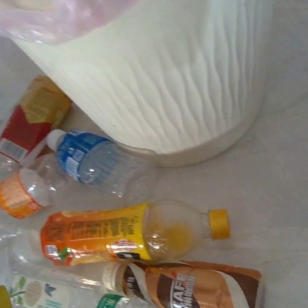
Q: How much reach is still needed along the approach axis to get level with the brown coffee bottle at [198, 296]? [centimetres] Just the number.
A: 12.3
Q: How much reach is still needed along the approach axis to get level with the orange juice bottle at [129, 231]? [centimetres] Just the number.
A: 18.4
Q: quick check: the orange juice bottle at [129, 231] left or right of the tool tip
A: left
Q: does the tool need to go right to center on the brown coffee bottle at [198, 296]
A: yep
